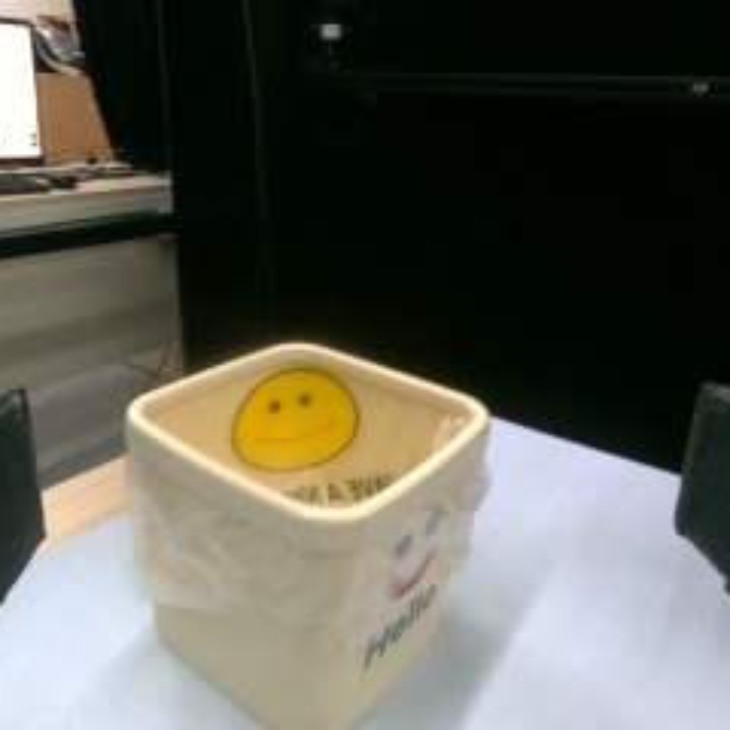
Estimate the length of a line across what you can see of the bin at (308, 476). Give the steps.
Physical size ≈ 21.0 cm
Edges: (227, 692), (340, 354)
Apparent size = √((340 − 227)² + (692 − 354)²) = 356 px
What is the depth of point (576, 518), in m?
0.520
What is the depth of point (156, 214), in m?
1.340
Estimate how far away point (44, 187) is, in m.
1.593
